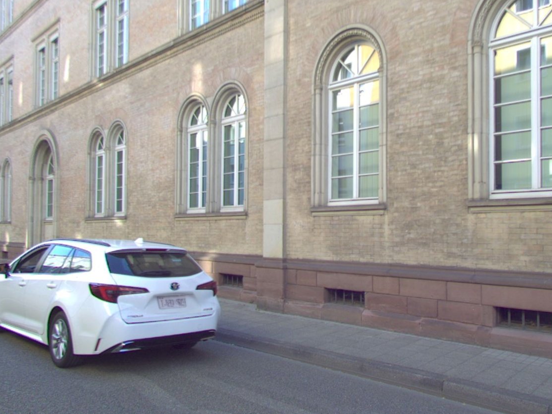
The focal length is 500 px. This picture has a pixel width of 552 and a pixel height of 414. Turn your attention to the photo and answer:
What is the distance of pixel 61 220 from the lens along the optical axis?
17.7m

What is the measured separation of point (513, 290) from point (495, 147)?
1.82 metres

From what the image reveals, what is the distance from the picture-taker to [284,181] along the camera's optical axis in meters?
8.88

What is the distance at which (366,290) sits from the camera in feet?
24.1

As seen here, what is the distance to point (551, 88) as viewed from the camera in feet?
20.3

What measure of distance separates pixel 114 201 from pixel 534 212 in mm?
12372

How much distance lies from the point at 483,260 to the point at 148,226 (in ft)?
30.4

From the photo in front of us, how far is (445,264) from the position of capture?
6511 mm

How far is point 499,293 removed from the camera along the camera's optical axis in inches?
232

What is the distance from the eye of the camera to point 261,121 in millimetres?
9942

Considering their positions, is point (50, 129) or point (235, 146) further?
point (50, 129)

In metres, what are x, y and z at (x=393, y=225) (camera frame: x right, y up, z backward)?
(1.73, -0.27, -7.19)

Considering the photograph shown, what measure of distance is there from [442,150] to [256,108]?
14.9 ft

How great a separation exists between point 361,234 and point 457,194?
5.56 feet

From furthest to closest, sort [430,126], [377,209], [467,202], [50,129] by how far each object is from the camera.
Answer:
[50,129], [377,209], [430,126], [467,202]

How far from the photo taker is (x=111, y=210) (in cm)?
1518

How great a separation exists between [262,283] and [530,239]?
188 inches

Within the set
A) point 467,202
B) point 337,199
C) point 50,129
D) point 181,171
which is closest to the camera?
point 467,202

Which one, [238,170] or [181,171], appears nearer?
[238,170]

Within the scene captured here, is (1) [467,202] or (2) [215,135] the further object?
(2) [215,135]

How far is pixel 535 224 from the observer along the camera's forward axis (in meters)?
5.72

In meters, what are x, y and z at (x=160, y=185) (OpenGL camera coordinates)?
(-2.90, 0.52, -12.78)

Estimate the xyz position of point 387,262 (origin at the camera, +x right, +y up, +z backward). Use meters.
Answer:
(1.66, -0.80, -7.24)
